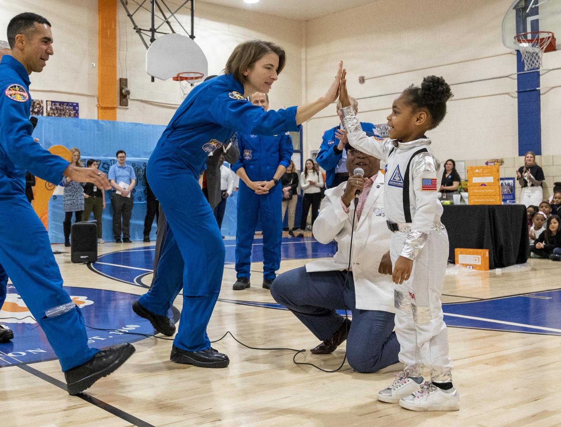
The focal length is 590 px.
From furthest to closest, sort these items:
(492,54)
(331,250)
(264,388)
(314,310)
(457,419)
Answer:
(492,54)
(331,250)
(314,310)
(264,388)
(457,419)

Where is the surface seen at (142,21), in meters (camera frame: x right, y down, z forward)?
(-3.24, -4.51, 14.00)

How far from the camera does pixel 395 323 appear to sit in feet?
8.47

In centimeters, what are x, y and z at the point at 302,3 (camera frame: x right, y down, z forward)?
(60, -559, 1583)

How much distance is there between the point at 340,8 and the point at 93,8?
21.7ft

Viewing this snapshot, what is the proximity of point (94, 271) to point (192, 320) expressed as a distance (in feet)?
14.4

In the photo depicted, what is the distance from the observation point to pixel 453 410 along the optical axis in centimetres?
238

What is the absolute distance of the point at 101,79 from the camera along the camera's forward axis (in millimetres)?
13398

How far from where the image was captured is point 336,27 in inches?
651

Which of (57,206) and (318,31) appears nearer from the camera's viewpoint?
(57,206)

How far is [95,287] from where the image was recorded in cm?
569

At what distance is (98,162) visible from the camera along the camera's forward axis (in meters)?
11.7

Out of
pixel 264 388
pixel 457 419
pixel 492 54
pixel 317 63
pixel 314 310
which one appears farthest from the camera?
pixel 317 63

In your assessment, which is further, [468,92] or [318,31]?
[318,31]

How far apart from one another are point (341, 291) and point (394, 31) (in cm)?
1316

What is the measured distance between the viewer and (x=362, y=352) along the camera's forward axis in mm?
2869

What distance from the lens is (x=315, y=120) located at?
16969 mm

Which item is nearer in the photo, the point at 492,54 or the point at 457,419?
the point at 457,419

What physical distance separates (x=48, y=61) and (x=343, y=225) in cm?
1124

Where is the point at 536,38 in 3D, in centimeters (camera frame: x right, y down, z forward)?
(457, -311, 1060)

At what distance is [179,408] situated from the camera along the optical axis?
7.84 ft

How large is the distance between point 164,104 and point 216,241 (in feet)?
39.7

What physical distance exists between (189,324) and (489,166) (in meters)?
5.96
